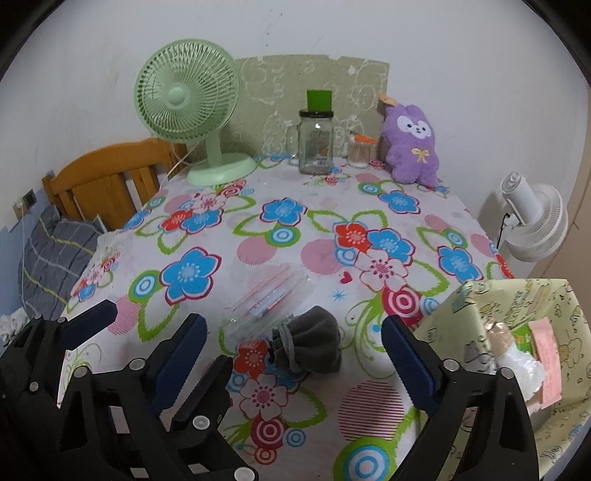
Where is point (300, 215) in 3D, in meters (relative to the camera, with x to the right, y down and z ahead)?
(0.011, -0.059, 0.352)

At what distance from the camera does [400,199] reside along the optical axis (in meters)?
0.395

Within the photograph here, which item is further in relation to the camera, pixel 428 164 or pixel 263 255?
pixel 428 164

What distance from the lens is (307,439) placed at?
0.438ft

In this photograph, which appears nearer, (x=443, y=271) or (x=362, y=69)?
(x=443, y=271)

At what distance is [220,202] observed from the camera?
1.301ft

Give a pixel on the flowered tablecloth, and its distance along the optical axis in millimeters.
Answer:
[192, 274], 265 millimeters

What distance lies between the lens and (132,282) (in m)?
0.254

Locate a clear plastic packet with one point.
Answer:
(266, 296)

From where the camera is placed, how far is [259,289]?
8.91 inches

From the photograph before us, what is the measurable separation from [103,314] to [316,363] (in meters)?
0.161

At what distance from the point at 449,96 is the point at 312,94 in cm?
40.3

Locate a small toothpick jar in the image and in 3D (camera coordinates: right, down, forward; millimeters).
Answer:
[360, 152], at (157, -237, 480)

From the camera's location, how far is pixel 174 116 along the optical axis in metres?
0.313

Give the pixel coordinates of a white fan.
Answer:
(532,222)

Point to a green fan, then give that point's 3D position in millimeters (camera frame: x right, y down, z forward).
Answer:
(185,96), at (-185, -267, 287)

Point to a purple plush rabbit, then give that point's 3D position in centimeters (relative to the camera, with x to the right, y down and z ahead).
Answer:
[410, 148], at (25.5, -22.9, 41.2)

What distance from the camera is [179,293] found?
24.2 cm

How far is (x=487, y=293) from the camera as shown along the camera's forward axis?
0.389 ft

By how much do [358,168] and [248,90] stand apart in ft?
1.136

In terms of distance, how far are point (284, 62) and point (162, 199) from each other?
435mm

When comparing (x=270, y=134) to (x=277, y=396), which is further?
(x=270, y=134)

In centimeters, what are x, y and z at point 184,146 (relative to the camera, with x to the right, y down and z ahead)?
(-32.0, -31.5, 56.1)
